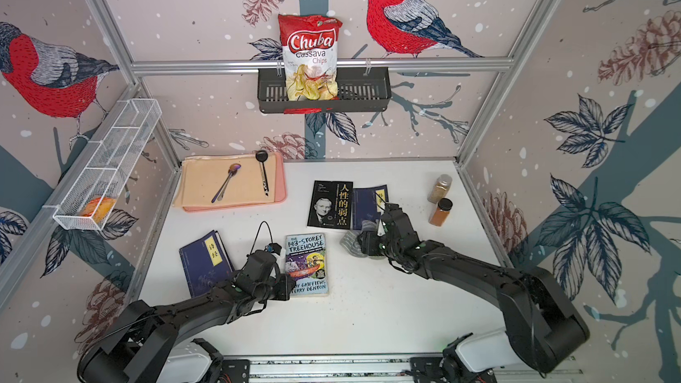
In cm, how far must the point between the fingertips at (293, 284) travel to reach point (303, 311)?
8.0
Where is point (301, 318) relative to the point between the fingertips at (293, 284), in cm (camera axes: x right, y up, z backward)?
2.4, -9.4, 1.4
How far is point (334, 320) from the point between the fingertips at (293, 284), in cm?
15.1
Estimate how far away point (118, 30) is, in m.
0.864
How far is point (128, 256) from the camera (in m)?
0.961
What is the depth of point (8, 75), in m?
0.591
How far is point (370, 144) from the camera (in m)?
1.235
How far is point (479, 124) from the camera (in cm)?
111.4
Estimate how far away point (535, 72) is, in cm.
95.1
